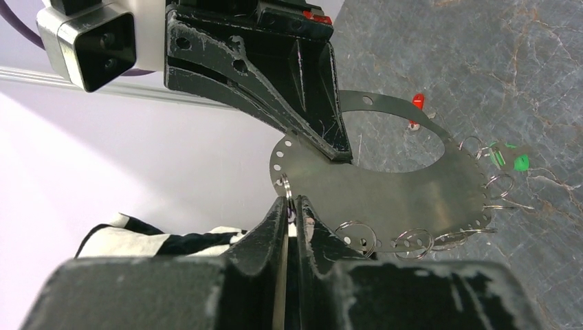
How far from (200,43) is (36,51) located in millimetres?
855

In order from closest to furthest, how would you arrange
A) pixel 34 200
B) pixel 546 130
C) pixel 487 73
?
1. pixel 546 130
2. pixel 487 73
3. pixel 34 200

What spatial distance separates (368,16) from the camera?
62.2 cm

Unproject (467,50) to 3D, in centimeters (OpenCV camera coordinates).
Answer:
(22.9, -15.4, 39.5)

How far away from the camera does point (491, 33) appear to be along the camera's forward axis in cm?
36.4

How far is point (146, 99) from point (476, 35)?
890 millimetres

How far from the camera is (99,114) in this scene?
0.848 m

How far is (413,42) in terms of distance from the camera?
0.491 meters

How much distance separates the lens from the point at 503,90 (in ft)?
1.132

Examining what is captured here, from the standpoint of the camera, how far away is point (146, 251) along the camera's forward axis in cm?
55.5

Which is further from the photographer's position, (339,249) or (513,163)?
(513,163)

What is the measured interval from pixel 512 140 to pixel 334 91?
0.264m

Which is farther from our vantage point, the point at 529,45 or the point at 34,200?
the point at 34,200

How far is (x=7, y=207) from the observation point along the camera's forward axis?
0.676 m

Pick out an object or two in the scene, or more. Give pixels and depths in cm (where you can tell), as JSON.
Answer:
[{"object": "green-headed key", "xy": [520, 163], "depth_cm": 32.2}, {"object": "red-headed key", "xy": [417, 102]}]

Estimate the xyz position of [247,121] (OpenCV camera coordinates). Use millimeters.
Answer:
(-167, -152, 1015)

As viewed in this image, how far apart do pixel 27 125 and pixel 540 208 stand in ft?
3.509

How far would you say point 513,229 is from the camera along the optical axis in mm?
324
